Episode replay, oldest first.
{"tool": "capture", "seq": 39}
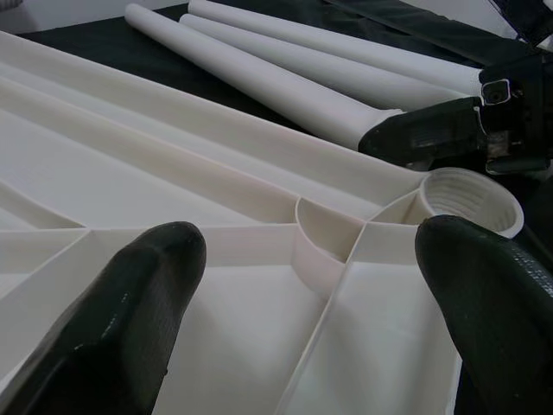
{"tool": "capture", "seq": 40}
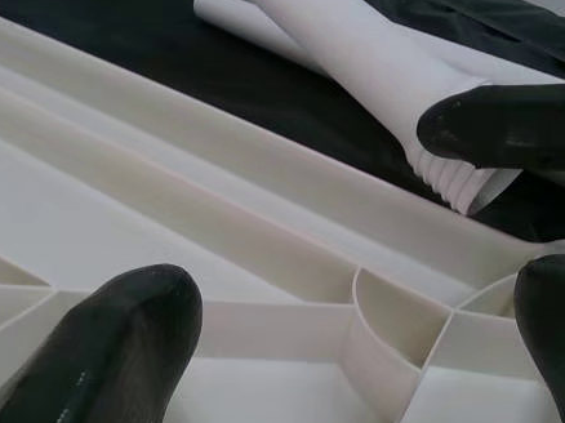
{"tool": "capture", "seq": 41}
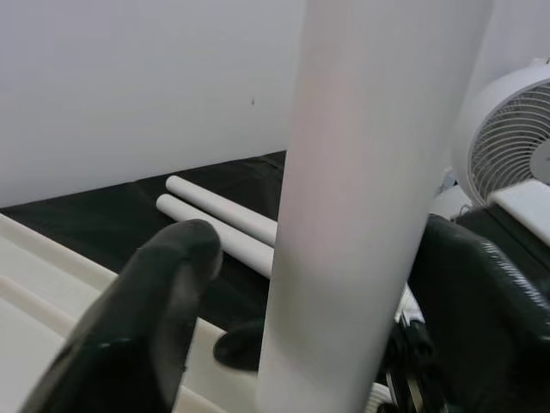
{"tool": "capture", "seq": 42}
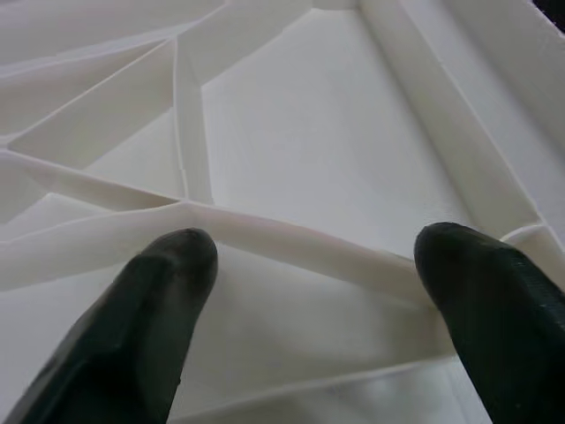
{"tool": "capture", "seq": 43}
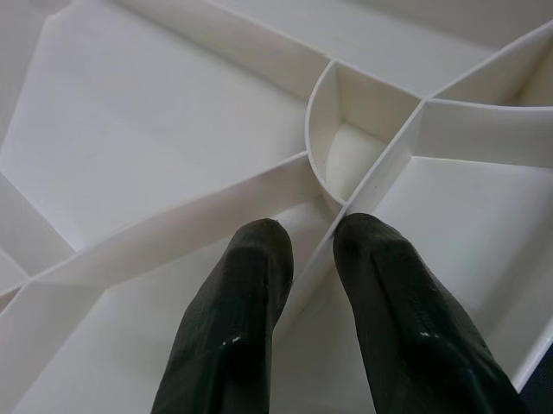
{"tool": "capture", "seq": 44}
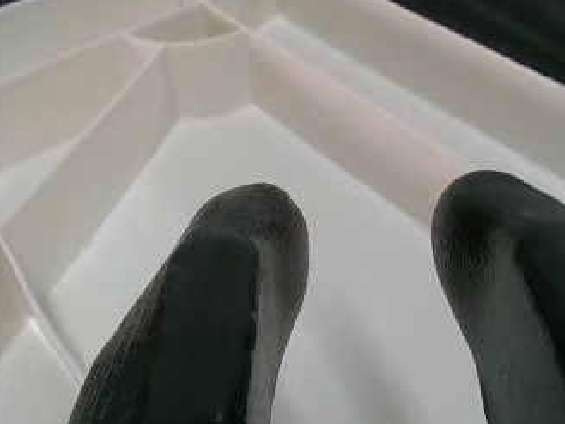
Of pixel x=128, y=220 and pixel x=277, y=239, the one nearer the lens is pixel x=277, y=239.
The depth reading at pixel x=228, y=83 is 25.5 centimetres.
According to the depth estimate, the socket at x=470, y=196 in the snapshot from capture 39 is 19.1 centimetres from the camera.
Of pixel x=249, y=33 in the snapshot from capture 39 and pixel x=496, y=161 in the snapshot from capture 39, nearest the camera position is pixel x=496, y=161 in the snapshot from capture 39.
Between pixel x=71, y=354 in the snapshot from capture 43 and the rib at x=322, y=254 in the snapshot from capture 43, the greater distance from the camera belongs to pixel x=71, y=354 in the snapshot from capture 43.
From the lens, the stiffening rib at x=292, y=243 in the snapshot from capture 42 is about 11.1 centimetres away.
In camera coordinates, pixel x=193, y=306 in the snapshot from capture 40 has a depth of 9.9 centimetres.
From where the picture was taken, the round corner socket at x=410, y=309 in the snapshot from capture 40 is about 17.1 centimetres away.
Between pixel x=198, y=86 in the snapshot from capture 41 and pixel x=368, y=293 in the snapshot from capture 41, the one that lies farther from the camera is pixel x=198, y=86 in the snapshot from capture 41.
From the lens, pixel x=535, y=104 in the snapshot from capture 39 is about 17.0 centimetres away.
